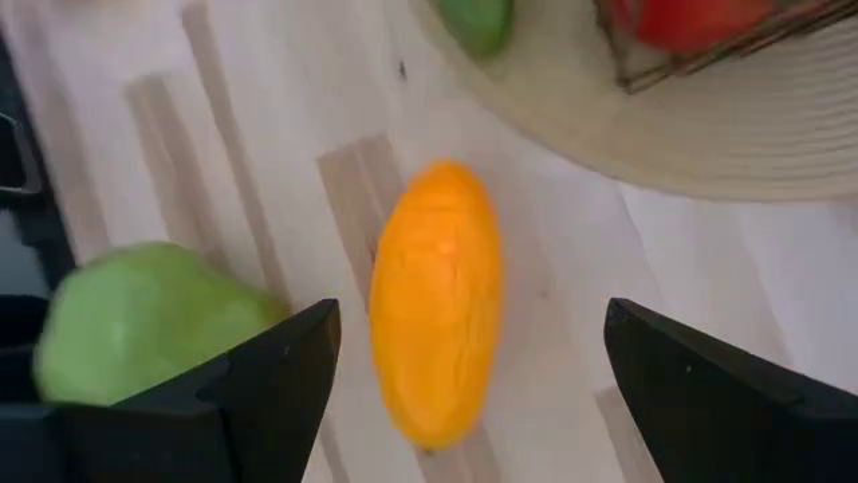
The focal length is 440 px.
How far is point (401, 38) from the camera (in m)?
0.220
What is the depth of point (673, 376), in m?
0.080
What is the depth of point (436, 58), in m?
0.218
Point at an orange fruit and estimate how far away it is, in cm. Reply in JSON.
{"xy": [436, 298], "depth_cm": 16.1}
